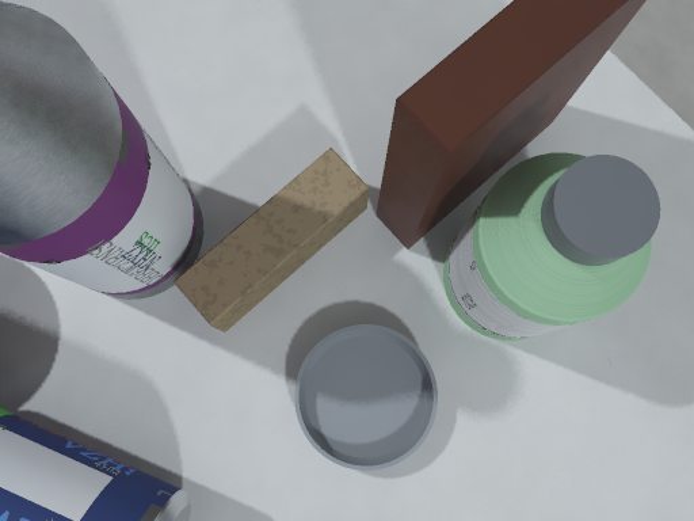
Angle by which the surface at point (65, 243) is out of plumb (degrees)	0
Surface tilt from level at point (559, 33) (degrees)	0
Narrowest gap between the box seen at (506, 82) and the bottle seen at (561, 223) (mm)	10
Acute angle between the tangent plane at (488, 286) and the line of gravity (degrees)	1
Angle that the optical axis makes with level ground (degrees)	79
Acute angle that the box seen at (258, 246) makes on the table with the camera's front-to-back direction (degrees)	47
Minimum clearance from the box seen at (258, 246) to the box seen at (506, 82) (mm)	5
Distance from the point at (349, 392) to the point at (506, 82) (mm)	158
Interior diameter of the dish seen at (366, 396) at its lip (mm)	57
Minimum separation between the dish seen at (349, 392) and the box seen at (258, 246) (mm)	32
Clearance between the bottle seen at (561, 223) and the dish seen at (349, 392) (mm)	24
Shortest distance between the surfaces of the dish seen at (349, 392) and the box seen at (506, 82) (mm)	38
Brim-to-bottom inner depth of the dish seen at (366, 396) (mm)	10
